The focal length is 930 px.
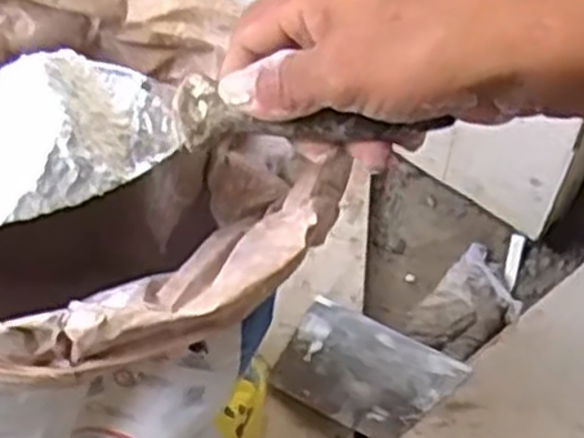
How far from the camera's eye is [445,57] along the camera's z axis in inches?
13.43

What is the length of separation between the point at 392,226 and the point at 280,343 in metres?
0.18

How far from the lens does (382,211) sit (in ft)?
2.96

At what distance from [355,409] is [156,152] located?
381 mm

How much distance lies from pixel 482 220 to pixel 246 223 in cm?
46.6

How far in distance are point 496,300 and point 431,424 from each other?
0.16 meters

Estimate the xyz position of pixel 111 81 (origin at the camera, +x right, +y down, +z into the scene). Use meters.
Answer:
(-0.083, -0.063, 0.431)

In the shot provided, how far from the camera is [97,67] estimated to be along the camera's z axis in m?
0.43

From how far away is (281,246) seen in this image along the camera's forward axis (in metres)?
0.43

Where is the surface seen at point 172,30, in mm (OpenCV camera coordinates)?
(-57, -90, 450)

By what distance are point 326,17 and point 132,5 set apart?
4.76 inches

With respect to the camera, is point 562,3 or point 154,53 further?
point 154,53

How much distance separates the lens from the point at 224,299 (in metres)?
0.41

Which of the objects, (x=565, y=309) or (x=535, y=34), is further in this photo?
(x=565, y=309)

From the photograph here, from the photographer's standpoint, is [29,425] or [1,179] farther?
[29,425]

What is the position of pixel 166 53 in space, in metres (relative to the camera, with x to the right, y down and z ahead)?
(-0.062, -0.081, 0.462)

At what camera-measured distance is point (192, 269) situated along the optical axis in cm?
44.8

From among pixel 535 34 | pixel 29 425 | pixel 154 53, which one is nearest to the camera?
pixel 535 34

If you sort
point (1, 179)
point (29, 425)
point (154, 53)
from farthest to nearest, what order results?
point (29, 425) > point (154, 53) > point (1, 179)

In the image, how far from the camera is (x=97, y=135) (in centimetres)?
40.2

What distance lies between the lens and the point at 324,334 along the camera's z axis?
0.79 m

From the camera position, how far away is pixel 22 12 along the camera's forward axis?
0.44 metres

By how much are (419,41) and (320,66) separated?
0.125 ft
